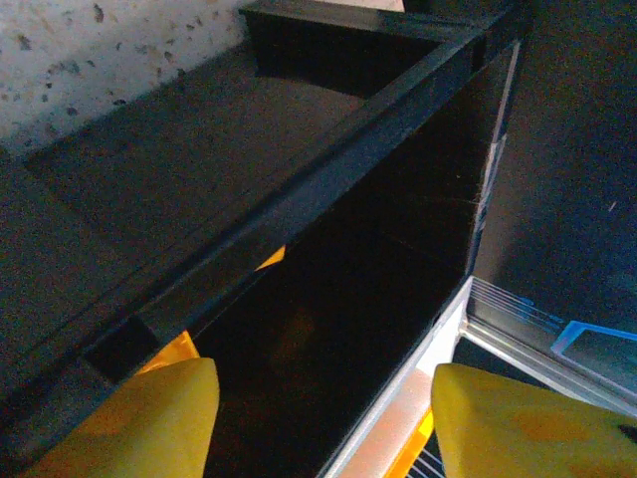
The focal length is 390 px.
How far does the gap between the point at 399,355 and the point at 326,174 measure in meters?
0.112

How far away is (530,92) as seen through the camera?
0.675ft

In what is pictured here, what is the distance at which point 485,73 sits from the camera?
112mm

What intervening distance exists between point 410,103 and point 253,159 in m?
0.033

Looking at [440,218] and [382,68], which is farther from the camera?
[440,218]

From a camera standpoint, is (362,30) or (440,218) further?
(440,218)

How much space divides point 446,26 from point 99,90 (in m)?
0.090

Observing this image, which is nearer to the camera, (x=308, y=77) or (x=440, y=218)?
(x=308, y=77)

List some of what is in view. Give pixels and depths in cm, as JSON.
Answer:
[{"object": "black bin", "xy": [348, 299], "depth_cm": 17.5}]

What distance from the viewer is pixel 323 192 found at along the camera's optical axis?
6.7cm

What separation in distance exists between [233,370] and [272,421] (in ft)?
0.088

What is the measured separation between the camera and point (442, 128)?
134 mm

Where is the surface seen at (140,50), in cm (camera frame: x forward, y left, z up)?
(10.6, 4.9, 5.2)

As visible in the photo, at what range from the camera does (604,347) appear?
477 millimetres

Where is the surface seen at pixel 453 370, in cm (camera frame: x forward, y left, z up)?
(8.1, -2.8, -2.8)

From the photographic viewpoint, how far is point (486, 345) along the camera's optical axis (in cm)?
76.6

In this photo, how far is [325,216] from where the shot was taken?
8.24 inches

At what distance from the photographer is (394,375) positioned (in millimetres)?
154
